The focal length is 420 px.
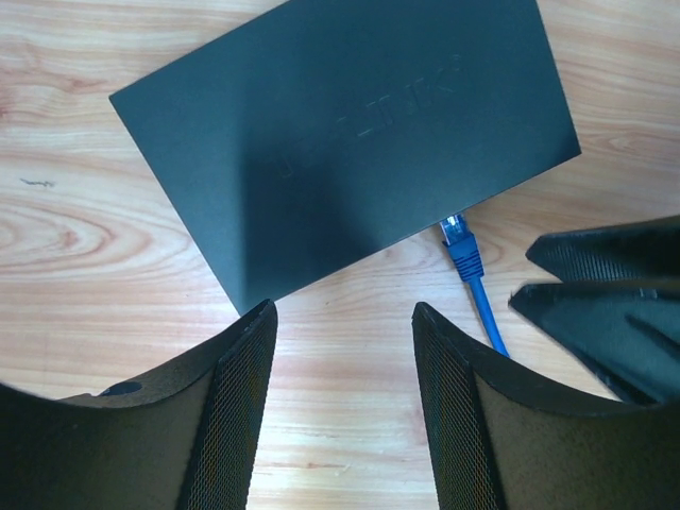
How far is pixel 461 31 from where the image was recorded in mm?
151

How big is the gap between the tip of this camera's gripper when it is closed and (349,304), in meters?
0.057

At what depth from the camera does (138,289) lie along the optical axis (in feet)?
0.645

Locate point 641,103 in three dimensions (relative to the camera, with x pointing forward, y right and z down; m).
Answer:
(0.188, 0.135, -0.071)

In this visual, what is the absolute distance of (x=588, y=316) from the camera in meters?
0.134

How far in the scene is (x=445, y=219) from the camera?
18.1 cm

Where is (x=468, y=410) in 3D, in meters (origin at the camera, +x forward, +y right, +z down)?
(0.086, 0.025, 0.032)

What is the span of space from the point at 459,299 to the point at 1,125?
0.721ft

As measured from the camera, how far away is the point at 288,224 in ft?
0.545

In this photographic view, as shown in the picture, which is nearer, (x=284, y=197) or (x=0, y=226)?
(x=284, y=197)

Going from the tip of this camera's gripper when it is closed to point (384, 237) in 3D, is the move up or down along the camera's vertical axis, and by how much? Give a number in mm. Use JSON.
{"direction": "up", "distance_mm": 29}

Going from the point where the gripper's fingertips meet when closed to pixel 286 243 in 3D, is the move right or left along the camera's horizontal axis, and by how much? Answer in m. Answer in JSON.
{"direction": "left", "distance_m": 0.023}

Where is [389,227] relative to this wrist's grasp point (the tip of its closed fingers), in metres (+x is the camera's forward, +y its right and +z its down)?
(0.021, 0.018, -0.033)

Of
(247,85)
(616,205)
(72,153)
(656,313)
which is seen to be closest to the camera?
(656,313)

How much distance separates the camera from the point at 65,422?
42 mm

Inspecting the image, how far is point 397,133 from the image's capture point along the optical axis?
0.159 metres

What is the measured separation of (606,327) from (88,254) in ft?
0.699

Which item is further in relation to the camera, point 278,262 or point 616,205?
point 616,205

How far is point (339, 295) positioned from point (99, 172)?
0.400 ft

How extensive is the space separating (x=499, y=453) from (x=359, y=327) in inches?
5.61

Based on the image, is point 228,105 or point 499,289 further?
point 499,289

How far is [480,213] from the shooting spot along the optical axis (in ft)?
0.649

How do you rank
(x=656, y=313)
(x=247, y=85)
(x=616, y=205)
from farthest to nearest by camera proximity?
(x=616, y=205) → (x=247, y=85) → (x=656, y=313)

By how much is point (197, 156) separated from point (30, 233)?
0.095m

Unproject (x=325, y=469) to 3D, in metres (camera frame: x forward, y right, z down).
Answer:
(0.232, -0.012, 0.119)

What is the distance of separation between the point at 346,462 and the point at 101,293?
15.7 centimetres

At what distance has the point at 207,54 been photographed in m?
0.148
